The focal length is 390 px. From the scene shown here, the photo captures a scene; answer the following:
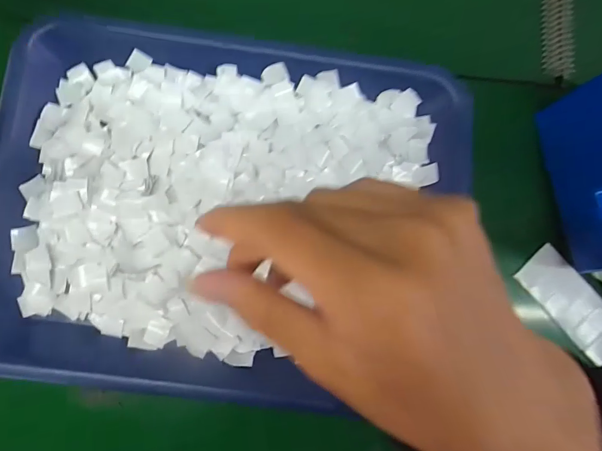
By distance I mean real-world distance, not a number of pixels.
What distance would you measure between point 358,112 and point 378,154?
1.43 inches

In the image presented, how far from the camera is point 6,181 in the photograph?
24.1 cm

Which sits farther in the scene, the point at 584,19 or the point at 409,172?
the point at 584,19

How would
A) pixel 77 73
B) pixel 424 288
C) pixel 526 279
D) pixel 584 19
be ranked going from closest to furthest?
pixel 424 288 → pixel 77 73 → pixel 526 279 → pixel 584 19

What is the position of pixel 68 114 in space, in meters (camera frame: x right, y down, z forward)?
(-0.178, -0.086, 0.269)

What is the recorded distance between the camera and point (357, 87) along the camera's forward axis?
0.978ft

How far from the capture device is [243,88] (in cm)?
28.7

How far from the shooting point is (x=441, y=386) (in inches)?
5.04

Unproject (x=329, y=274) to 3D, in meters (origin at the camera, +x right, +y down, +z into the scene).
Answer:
(0.008, 0.014, 0.118)

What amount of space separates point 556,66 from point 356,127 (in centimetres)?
18.8

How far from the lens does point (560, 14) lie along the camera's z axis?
0.36 meters

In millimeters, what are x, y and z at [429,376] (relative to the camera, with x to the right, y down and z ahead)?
(37, 44, 127)

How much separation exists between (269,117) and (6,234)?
206mm

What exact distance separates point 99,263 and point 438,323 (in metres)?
0.23

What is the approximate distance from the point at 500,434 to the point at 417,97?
9.45 inches

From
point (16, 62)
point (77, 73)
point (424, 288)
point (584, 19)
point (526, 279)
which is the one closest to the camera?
point (424, 288)

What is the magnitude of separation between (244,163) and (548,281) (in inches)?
10.16

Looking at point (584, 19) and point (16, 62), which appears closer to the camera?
point (16, 62)

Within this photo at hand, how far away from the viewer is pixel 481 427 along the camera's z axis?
0.444 ft

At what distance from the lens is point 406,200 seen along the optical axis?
15.6cm

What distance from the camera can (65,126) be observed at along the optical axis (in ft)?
0.87

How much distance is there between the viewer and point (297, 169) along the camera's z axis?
29.0 centimetres

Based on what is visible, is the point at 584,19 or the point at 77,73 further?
the point at 584,19
